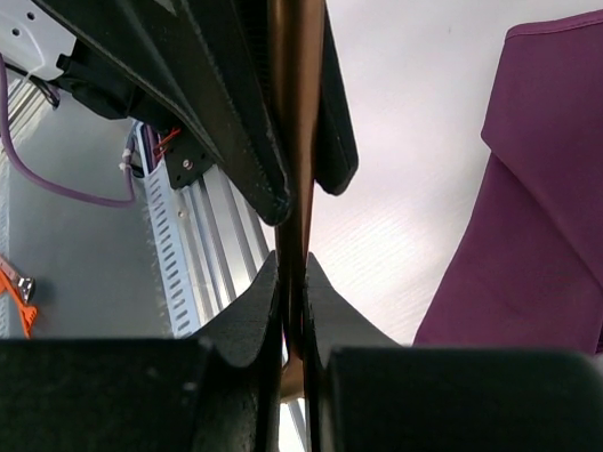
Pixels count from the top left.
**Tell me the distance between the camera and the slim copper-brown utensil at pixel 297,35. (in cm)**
6.2 centimetres

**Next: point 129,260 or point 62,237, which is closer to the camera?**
point 129,260

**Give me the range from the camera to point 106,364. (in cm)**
3.3 centimetres

